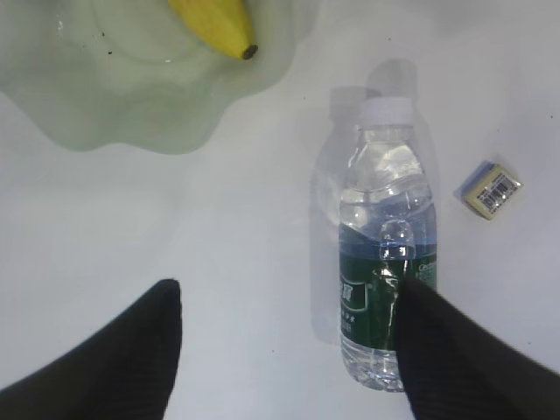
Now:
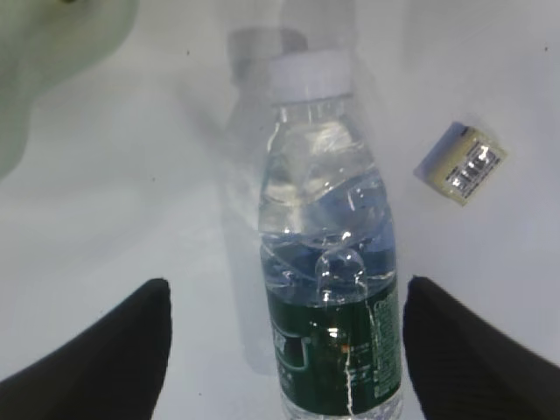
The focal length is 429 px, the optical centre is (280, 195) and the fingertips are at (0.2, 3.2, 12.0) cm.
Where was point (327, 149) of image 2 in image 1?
[393, 158]
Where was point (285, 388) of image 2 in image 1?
[347, 332]
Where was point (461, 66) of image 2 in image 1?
[489, 122]
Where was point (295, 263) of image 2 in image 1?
[364, 228]
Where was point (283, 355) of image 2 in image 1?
[349, 302]
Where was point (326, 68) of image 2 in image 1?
[397, 106]
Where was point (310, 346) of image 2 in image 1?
[370, 291]
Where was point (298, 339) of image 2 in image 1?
[363, 285]
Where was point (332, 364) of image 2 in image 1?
[385, 307]
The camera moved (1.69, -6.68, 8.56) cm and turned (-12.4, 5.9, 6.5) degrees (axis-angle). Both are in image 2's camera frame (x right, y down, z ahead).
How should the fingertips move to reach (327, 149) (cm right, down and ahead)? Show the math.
Same point in image 1: (393, 158)
Lens distortion: small
With the camera's turn undone = (393, 158) rotated by (12.4, -5.9, -6.5) degrees = (340, 53)
Parallax in y = 53 − 149 = -96 px
Pixels from centre = 53 − 195 = -142 px
Depth = (focal length × move down − pixels from centre × move ahead) / parallax = (429 × (-6.68) − (-142) × 8.56) / (-96) = (-2865.72 − (-1215.52)) / (-96) = -1650.2 / (-96) = 17.2 cm
Right of the camera = (x − centre x) × depth / focal length = (327 − 280) × 17.2 / 429 = 1.9 cm
Down from the camera = (y − centre y) × depth / focal length = (149 − 195) × 17.2 / 429 = -1.8 cm
From the fingertips = (right, down, depth) − fingertips = (1.9, -1.8, 17.2) − (0.2, 3.2, 12.0) = (1.7, -5.0, 5.2) cm
If I closed now, would that point be between the fingertips? no
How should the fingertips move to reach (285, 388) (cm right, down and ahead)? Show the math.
Same point in image 1: (347, 332)
Lens distortion: small
With the camera's turn undone = (347, 332) rotated by (12.4, -5.9, -6.5) degrees = (310, 229)
Parallax in y = 229 − 388 = -159 px
Pixels from centre = 229 − 195 = 34 px
Depth = (focal length × move down − pixels from centre × move ahead) / parallax = (429 × (-6.68) − 34 × 8.56) / (-159) = (-2865.72 − 291.04) / (-159) = -3156.76 / (-159) = 19.9 cm
Right of the camera = (x − centre x) × depth / focal length = (285 − 280) × 19.9 / 429 = 0.2 cm
Down from the camera = (y − centre y) × depth / focal length = (388 − 195) × 19.9 / 429 = 9.0 cm
From the fingertips = (right, down, depth) − fingertips = (0.2, 9.0, 19.9) − (0.2, 3.2, 12.0) = (0.0, 5.8, 7.9) cm
If I closed now, would that point be between the fingertips? no
